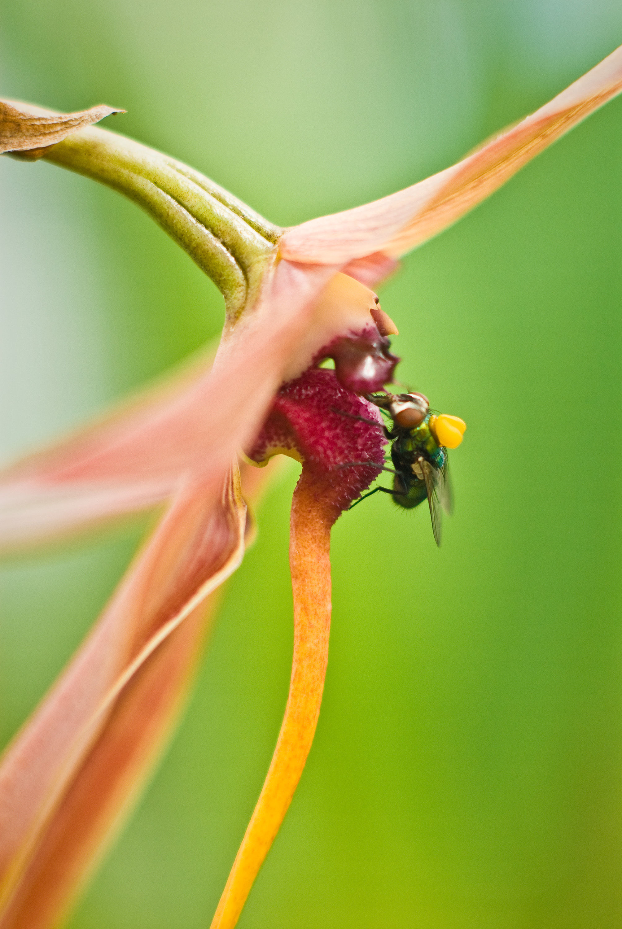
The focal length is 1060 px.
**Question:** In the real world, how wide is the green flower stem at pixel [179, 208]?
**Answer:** 0.004 meters

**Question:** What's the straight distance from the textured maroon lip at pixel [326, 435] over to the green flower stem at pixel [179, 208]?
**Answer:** 0.018 meters

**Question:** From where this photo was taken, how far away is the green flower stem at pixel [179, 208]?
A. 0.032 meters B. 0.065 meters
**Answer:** B

